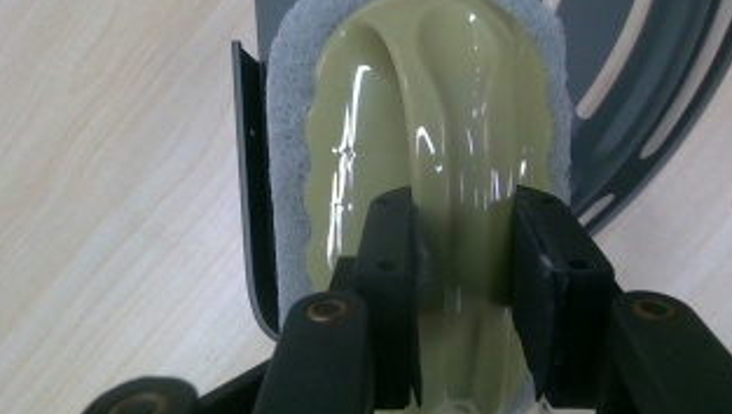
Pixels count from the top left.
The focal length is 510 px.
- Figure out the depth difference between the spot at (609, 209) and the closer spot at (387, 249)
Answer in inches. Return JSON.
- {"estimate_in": 4.8}
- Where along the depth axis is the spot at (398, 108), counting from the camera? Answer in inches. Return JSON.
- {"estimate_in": 4.2}
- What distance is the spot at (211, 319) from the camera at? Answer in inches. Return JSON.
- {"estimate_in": 9.6}
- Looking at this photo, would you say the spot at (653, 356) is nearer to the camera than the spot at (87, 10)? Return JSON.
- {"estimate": true}
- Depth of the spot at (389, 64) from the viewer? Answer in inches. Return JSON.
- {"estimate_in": 4.1}
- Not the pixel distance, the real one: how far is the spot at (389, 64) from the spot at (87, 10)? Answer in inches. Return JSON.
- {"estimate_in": 7.7}
